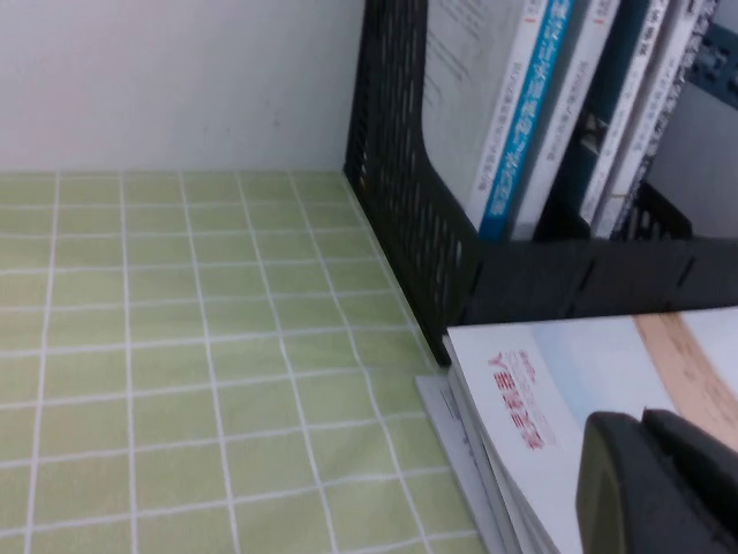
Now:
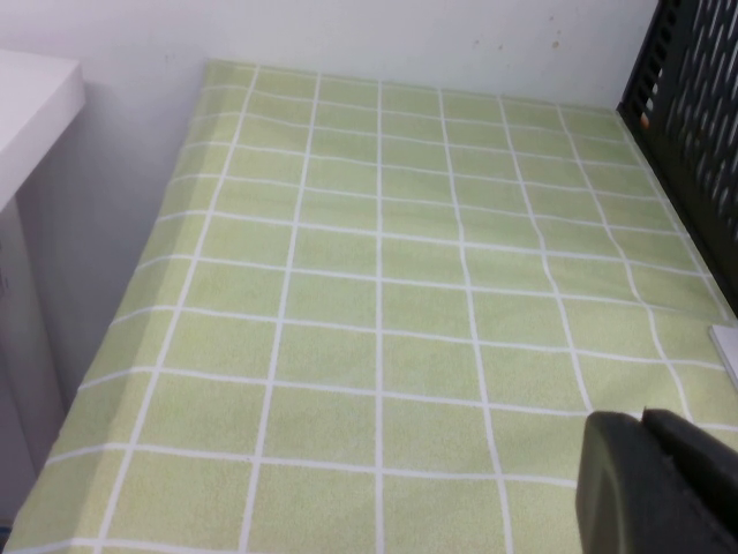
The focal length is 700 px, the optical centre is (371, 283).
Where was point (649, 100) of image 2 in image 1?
[363, 165]
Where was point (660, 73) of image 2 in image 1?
[365, 143]
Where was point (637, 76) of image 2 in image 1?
[351, 142]
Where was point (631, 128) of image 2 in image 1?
[354, 188]
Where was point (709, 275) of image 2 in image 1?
[417, 326]
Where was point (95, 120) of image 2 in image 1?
out of view
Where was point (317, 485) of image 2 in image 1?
out of view
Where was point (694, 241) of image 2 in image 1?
[405, 295]
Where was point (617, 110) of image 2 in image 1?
[343, 170]
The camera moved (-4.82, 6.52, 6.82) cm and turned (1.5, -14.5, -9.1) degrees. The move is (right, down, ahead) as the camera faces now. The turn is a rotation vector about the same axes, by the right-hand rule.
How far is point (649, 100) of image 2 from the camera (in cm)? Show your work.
Match in image 1: (363, 165)
Lens distortion: small
Corrected for the turn = (363, 165) rotated by (-1.5, 14.5, 9.1) degrees = (561, 195)
Shift in y = 195 - 100 = 95 px
Pixels from centre = 195 - 283 = -88 px
Depth = (focal length * move down - pixels from centre * move ahead) / shift = (700 * 6.52 - (-88) * 6.82) / 95 = (4564 - (-600.16)) / 95 = 5164.16 / 95 = 54.4 cm
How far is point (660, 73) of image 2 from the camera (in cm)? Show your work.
Match in image 1: (365, 143)
Lens distortion: small
Corrected for the turn = (365, 143) rotated by (-1.5, 14.5, 9.1) degrees = (566, 173)
Shift in y = 173 - 73 = 100 px
Pixels from centre = 173 - 283 = -110 px
Depth = (focal length * move down - pixels from centre * move ahead) / shift = (700 * 6.52 - (-110) * 6.82) / 100 = (4564 - (-750.2)) / 100 = 5314.2 / 100 = 53.1 cm
